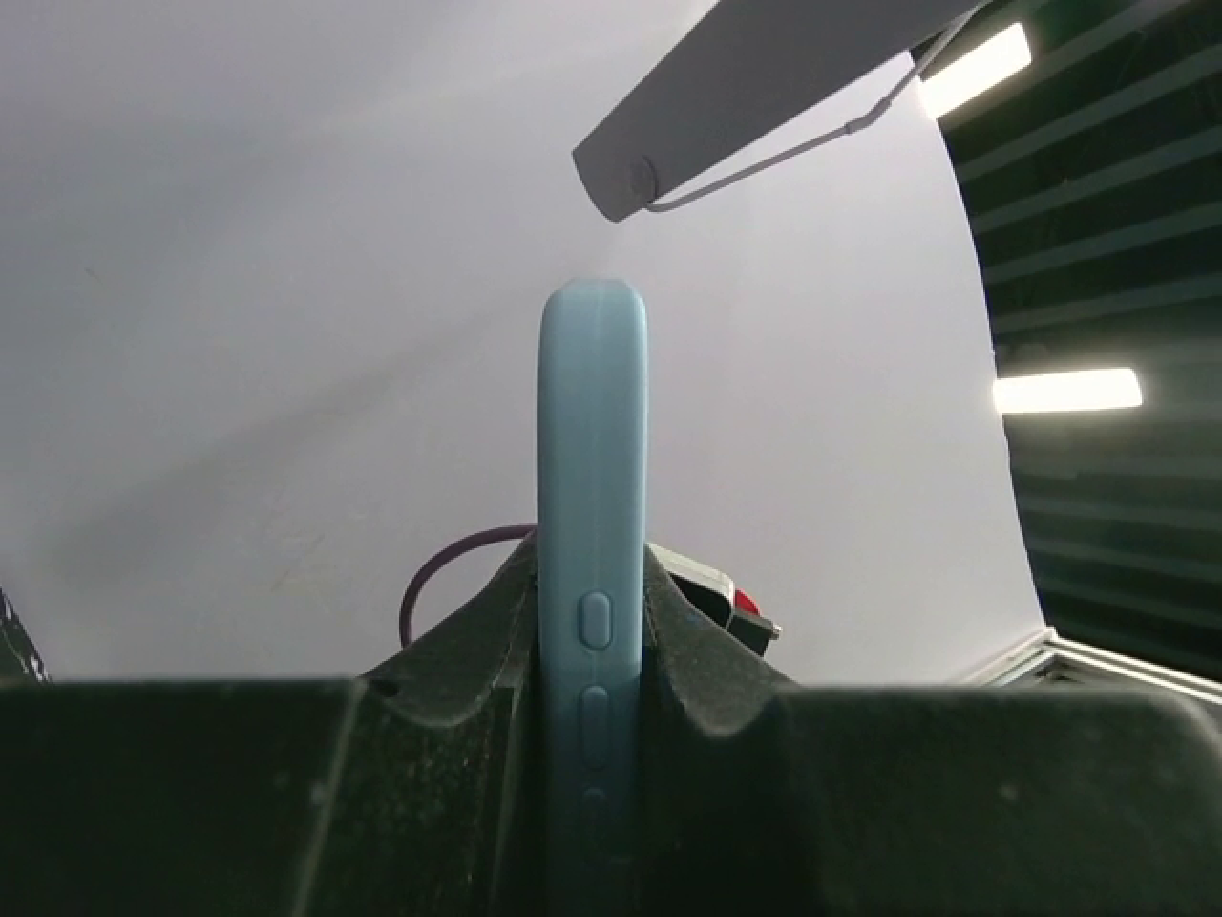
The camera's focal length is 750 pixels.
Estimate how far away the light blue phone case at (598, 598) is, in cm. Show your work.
Physical span: about 1.2 cm
Opposite edges: (539, 598), (642, 598)
Span in the image = 642 - 539 = 103 px
Depth = focal length * physical span / span in the image = 750 * 1.2 / 103 = 8.7 cm
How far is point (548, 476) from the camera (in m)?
0.089
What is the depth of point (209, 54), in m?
0.628
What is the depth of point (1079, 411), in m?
2.184
